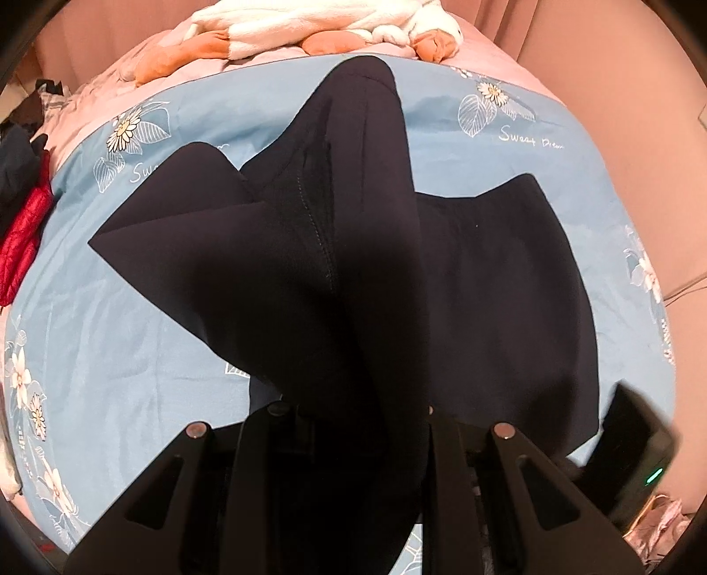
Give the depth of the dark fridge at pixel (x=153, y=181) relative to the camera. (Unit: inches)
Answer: I can't see the dark fridge here.
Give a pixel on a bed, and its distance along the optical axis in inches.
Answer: (x=131, y=336), 8.4 inches
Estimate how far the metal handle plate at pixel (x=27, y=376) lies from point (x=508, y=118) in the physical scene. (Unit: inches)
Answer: I don't see a metal handle plate.
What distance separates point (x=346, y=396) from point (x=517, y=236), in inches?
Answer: about 9.4 inches
